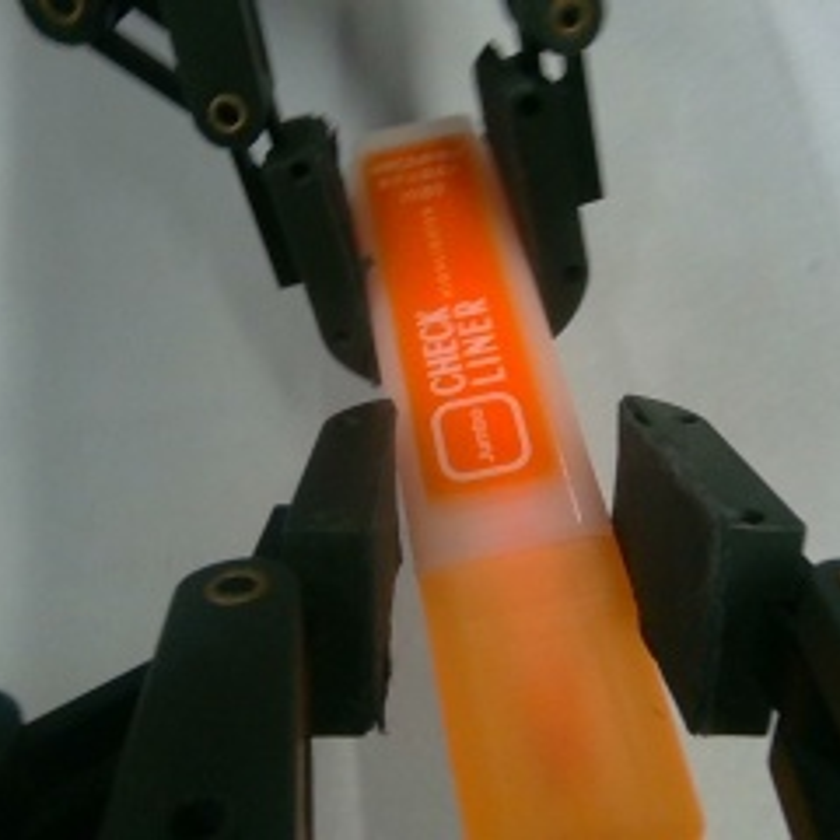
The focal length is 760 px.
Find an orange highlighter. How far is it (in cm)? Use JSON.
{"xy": [561, 729], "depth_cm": 7.2}
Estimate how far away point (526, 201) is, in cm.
10.7
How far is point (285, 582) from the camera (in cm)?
6.6
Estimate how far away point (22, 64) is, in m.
0.18
